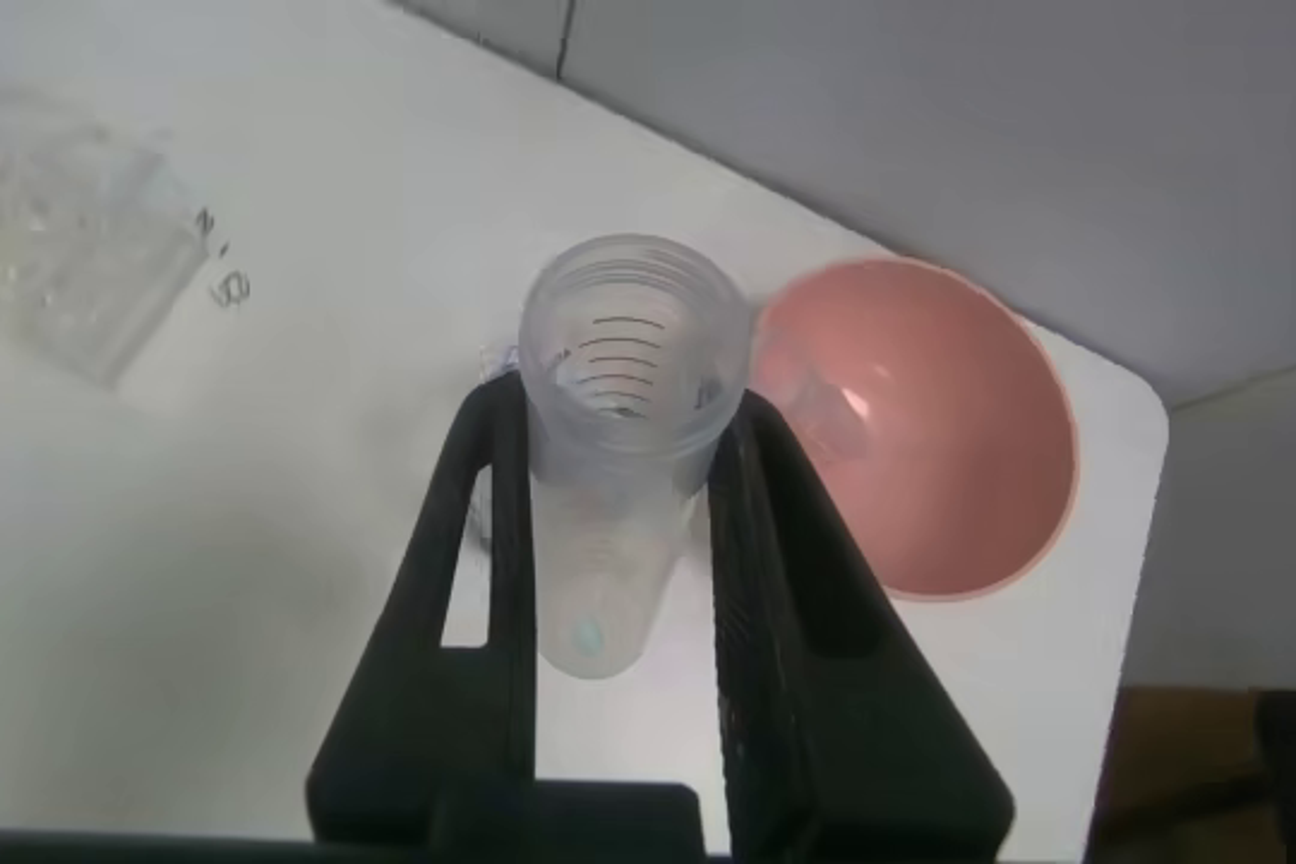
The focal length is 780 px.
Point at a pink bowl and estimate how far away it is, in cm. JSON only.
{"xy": [906, 375], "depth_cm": 37.6}
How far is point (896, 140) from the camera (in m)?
0.371
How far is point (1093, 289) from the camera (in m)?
0.396
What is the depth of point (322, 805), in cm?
6.7
